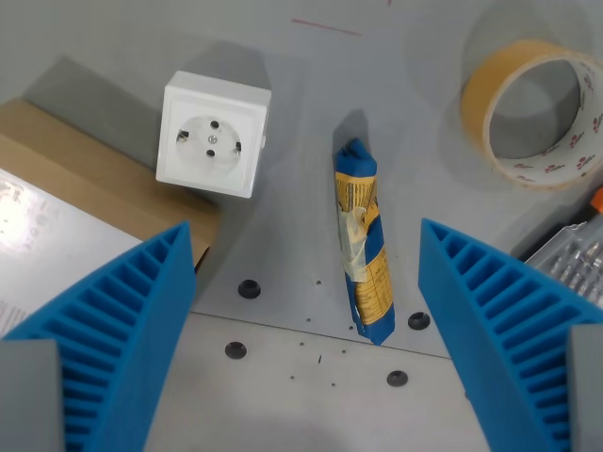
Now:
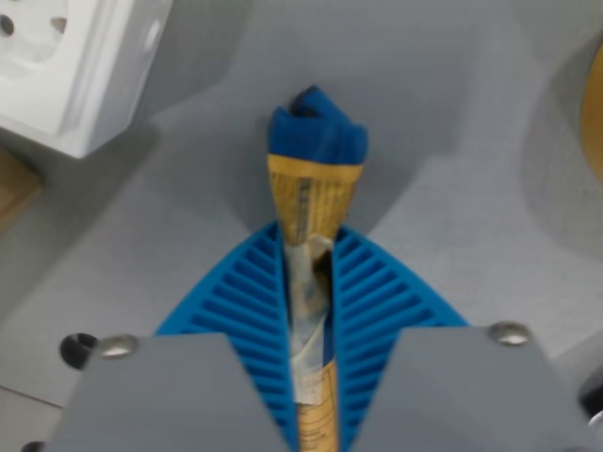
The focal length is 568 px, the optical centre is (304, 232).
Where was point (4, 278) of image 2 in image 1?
[208, 259]
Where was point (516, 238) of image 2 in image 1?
[447, 190]
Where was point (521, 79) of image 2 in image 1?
[427, 119]
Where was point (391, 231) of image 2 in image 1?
[385, 200]
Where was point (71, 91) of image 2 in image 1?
[245, 174]
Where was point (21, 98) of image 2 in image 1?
[227, 180]
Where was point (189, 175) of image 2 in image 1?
[285, 193]
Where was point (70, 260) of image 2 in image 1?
[237, 244]
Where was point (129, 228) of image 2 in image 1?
[262, 224]
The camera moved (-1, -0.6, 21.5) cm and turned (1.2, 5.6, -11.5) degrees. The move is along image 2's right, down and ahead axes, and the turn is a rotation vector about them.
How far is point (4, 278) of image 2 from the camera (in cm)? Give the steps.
Same point in image 1: (208, 259)
Lens distortion: small
Corrected for the turn = (208, 259) rotated by (-1.2, -5.6, 11.5) degrees = (145, 246)
Shift in x = 145 − 4 = 141 px
Pixels from centre = 145 − 304 = -159 px
Depth = (focal length × move right − pixels from centre × move ahead) ÷ shift = (568 × (-1) − (-159) × 21.5) ÷ 141 = (-568 − (-3418.5)) ÷ 141 = 2850.5 ÷ 141 = 20.2 cm
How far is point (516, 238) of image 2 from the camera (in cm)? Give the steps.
Same point in image 1: (447, 190)
Lens distortion: small
Corrected for the turn = (447, 190) rotated by (-1.2, -5.6, 11.5) degrees = (394, 226)
Shift in x = 394 − 516 = -122 px
Pixels from centre = 394 − 304 = 90 px
Depth = (focal length × move right − pixels from centre × move ahead) ÷ shift = (568 × (-1) − 90 × 21.5) ÷ (-122) = (-568 − 1935) ÷ (-122) = -2503 ÷ (-122) = 20.5 cm
